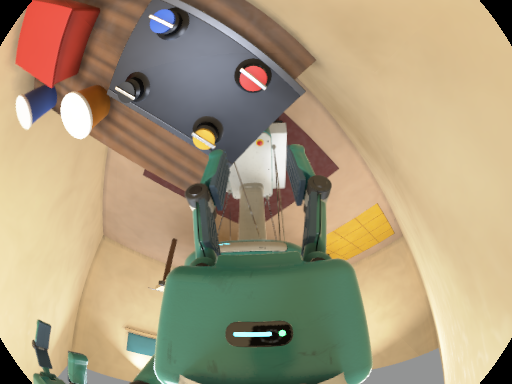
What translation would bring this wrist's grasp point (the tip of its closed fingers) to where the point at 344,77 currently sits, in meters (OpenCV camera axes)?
(0.143, -0.168, 0.087)

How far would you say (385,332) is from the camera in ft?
5.997

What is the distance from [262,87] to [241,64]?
0.064 meters

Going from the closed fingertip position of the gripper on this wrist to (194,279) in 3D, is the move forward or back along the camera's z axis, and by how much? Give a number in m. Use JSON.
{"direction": "back", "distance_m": 0.083}

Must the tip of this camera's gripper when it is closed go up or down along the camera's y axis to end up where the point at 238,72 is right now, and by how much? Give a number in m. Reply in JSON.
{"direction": "up", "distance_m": 0.184}

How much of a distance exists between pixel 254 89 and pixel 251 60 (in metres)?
0.060

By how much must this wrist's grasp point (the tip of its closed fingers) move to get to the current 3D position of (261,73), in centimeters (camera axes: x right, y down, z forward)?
(0.7, -16.1, 9.1)

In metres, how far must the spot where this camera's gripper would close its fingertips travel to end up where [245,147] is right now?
0.243

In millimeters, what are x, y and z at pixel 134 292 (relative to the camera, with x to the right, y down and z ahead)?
(-2003, 1657, 2114)

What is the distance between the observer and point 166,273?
1806 mm

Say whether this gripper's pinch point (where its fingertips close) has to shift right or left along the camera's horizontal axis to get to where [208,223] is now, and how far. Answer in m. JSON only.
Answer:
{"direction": "left", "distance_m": 0.026}

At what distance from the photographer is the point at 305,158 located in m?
0.120

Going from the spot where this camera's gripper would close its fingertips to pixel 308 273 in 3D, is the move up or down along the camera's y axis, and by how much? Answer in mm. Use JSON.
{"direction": "down", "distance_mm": 44}

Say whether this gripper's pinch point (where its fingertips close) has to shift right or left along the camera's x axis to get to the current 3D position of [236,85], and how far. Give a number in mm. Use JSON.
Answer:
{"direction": "left", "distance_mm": 35}

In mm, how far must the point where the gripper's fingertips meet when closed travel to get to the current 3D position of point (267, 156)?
965

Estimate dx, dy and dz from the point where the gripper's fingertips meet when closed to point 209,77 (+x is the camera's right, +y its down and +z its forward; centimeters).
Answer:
(-8.2, -18.2, 12.3)

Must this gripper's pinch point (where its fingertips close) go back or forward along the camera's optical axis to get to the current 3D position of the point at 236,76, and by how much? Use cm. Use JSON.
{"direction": "forward", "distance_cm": 12.4}

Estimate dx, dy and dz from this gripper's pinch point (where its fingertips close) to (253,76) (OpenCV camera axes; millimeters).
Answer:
(-5, -155, 92)

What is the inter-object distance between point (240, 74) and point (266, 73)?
4.4 cm

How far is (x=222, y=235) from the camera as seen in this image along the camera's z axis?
2109 millimetres
